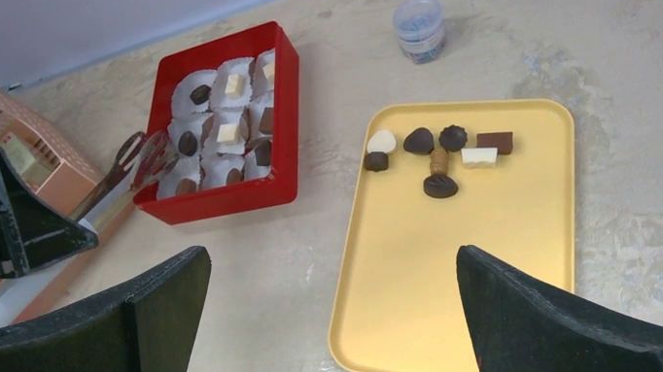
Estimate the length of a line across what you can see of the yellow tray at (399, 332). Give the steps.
True size ~ 22.4 cm
Edges: (351, 218), (574, 260)
Apparent size = sqrt((574 - 351)**2 + (260 - 218)**2) = 227 px
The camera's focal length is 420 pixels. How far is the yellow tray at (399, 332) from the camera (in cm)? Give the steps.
Depth = focal length * true size / apparent size = 420 * 22.4 / 227 = 41.4 cm
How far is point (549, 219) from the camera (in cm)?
40.6
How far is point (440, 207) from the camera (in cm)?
45.0
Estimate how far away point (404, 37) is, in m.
0.51
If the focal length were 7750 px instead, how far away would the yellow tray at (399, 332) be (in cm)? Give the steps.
Depth = focal length * true size / apparent size = 7750 * 22.4 / 227 = 764.8 cm
